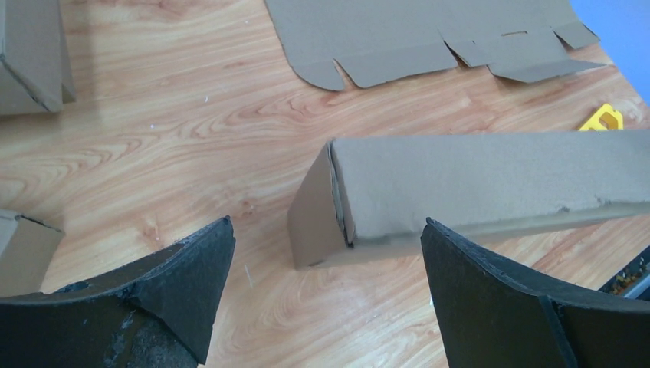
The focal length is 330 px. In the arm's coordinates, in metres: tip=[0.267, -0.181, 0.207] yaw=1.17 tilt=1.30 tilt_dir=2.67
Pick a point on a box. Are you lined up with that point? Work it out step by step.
Box: at (37, 88)
Where the gripper would land if lowered straight down: (283, 279)
Error right in the image ≈ -0.197 m
Error up in the image ≈ 0.117 m
Image right, in the arm's axes = (cos(yaw), sin(yaw)) = (cos(1.17), sin(1.17)) = (0.390, 0.921)
Image up, in the arm's axes = (-sin(yaw), cos(yaw)) = (-0.921, 0.390)
Move = error right × image right + error up × image up = -0.197 × (0.390, 0.921) + 0.117 × (-0.921, 0.390) = (-0.185, -0.136) m
Goal = tip + move = (0.267, -0.181) + (-0.185, -0.136) = (0.082, -0.317) m
Distance to move = √((-0.185)² + (-0.136)²) = 0.230 m
Lined up (within 0.02 m)? 0.230 ≥ 0.02, so no
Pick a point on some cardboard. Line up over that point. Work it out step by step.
Cardboard: at (389, 40)
Where the gripper would land if lowered straight down: (283, 279)
Error right in the image ≈ 0.127 m
Error up in the image ≈ 0.330 m
Image right, in the arm's axes = (cos(yaw), sin(yaw)) = (cos(1.17), sin(1.17)) = (0.390, 0.921)
Image up, in the arm's axes = (-sin(yaw), cos(yaw)) = (-0.921, 0.390)
Move = error right × image right + error up × image up = 0.127 × (0.390, 0.921) + 0.330 × (-0.921, 0.390) = (-0.254, 0.246) m
Goal = tip + move = (0.267, -0.181) + (-0.254, 0.246) = (0.013, 0.065) m
Distance to move = √((-0.254)² + 0.246²) = 0.354 m
Already lined up (within 0.02 m)? 0.354 ≥ 0.02, so no
